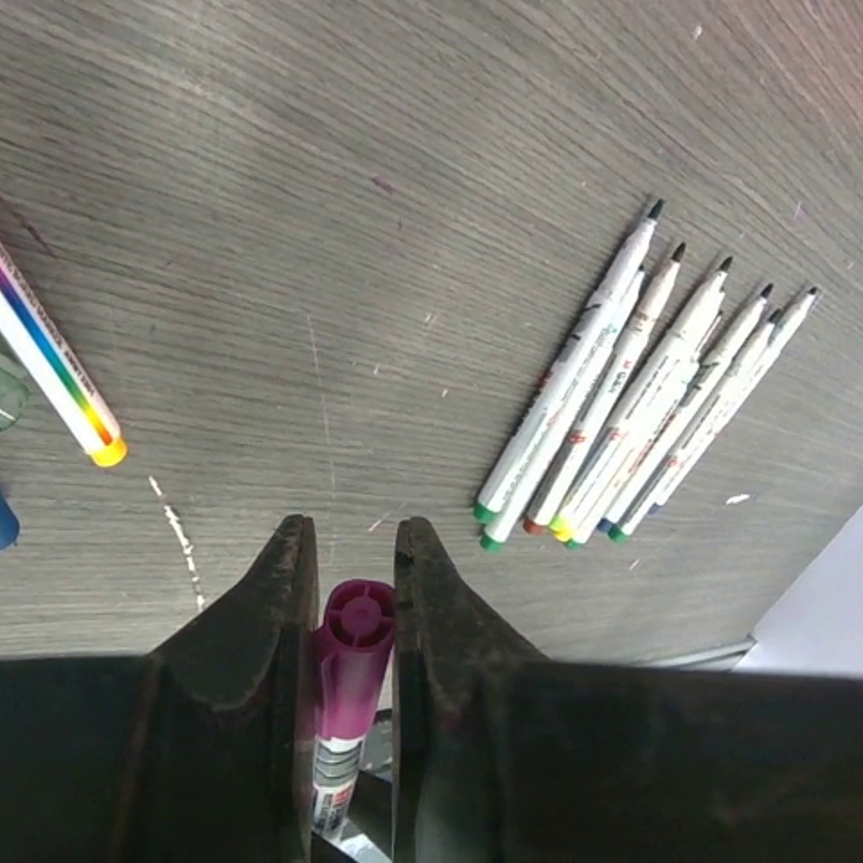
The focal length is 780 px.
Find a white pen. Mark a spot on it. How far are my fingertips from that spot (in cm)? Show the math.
Where the fingertips would meet: pixel (347, 530), depth ≈ 14.9 cm
White pen: pixel (660, 288), depth ≈ 28.4 cm
Ahead = object depth - fingertip depth = 28.4 - 14.9 = 13.5 cm
Right of the fingertips ≈ 11.2 cm
Down from the fingertips ≈ -7.2 cm
Distance = sqrt(ahead^2 + right^2 + down^2) = sqrt(13.5^2 + 11.2^2 + (-7.2)^2) = 19.0 cm
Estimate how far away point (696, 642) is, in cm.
64.6
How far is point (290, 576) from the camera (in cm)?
10.6
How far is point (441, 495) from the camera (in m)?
0.299
